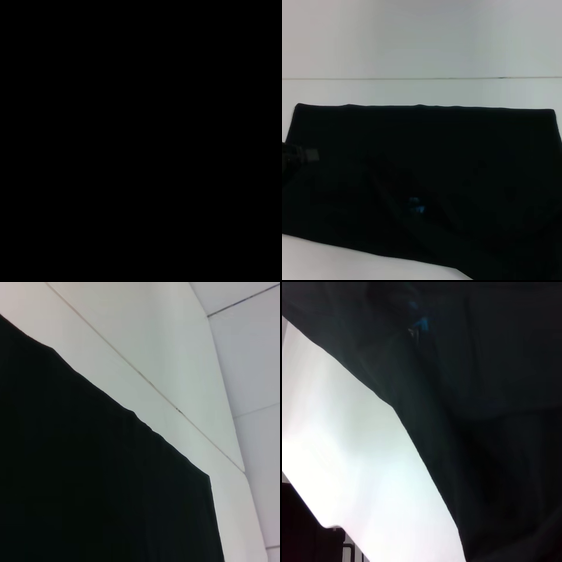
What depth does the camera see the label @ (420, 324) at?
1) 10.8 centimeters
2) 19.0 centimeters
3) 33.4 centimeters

3

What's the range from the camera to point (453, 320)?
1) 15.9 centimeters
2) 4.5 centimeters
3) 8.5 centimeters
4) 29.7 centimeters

4

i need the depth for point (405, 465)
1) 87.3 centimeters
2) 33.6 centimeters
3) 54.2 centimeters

2

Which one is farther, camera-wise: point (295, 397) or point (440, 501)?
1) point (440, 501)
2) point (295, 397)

2

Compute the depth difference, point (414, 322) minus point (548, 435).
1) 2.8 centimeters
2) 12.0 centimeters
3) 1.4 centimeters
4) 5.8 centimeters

2

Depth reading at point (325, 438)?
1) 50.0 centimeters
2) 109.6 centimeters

1

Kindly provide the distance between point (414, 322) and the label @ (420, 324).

1.1 centimeters

